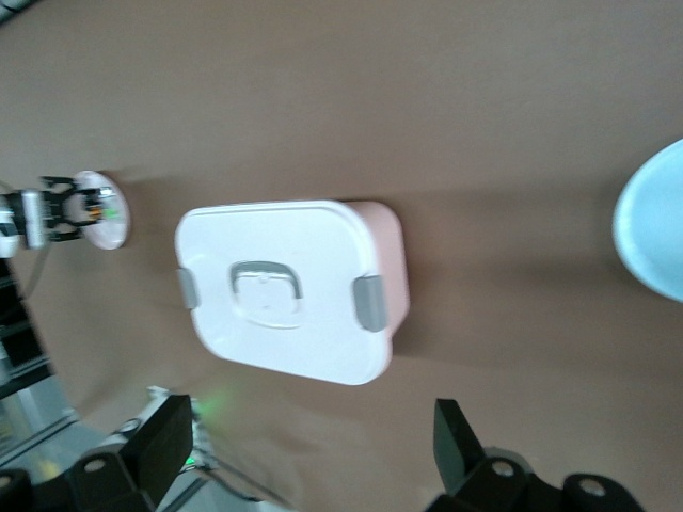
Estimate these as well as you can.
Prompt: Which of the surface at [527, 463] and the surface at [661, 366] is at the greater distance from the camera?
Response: surface at [527, 463]

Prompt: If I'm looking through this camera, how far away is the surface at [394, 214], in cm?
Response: 59.1

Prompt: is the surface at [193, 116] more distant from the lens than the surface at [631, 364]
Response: yep

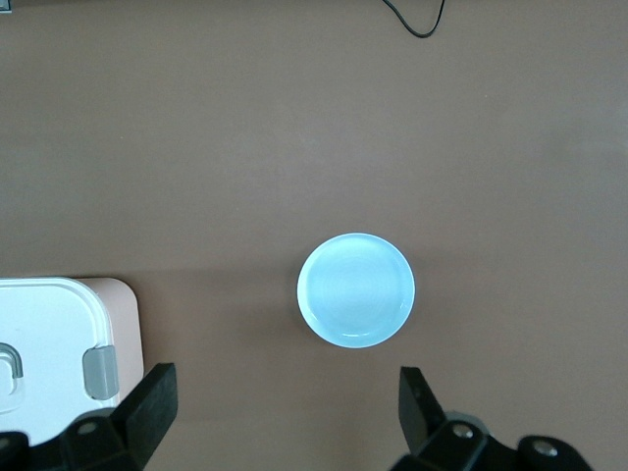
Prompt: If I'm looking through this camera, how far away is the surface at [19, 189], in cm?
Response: 59.8

